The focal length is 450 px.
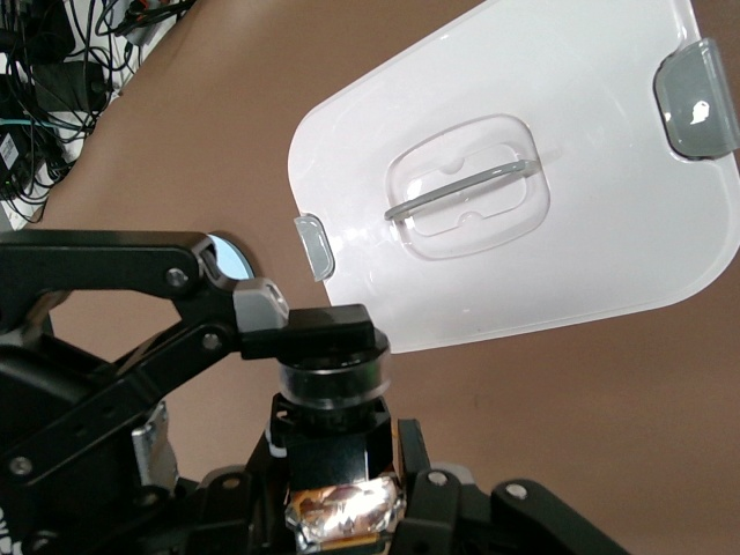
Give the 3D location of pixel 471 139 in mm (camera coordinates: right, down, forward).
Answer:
(75, -107, 341)

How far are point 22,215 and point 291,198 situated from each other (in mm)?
845

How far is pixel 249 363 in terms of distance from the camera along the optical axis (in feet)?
2.516

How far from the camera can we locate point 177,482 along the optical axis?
0.166 meters

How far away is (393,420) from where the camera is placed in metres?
0.634

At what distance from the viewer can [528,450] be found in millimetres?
537

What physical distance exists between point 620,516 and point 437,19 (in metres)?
0.585

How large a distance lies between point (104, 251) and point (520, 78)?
292 millimetres

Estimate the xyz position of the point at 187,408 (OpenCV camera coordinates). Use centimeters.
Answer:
(-37.3, 26.1, 89.9)

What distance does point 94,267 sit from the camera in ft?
0.401

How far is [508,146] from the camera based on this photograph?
1.076 feet

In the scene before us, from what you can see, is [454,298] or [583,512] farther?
[583,512]

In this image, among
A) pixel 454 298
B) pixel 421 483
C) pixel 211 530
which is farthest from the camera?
pixel 454 298

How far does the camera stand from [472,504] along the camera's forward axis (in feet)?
0.367

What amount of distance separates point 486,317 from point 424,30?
328mm

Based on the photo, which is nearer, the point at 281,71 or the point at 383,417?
the point at 383,417

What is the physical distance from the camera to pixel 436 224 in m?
0.370

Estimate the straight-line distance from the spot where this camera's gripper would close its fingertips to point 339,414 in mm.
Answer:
43

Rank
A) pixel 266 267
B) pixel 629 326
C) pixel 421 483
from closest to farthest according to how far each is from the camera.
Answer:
pixel 421 483 < pixel 629 326 < pixel 266 267

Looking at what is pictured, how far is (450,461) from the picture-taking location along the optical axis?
1.965 feet

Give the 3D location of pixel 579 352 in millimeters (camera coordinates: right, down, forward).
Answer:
(224, 79, 481)

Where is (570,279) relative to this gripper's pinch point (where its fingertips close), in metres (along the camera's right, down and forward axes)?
(0.156, -0.060, 0.164)

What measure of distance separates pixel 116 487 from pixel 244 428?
2.430 ft

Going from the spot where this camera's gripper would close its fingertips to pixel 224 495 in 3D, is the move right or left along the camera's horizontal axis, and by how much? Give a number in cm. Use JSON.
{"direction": "left", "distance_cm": 2.6}

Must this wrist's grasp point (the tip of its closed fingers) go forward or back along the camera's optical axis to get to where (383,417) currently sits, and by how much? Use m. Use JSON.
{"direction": "back", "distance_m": 0.031}

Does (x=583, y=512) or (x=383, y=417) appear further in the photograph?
(x=583, y=512)

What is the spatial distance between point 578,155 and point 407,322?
0.193 metres
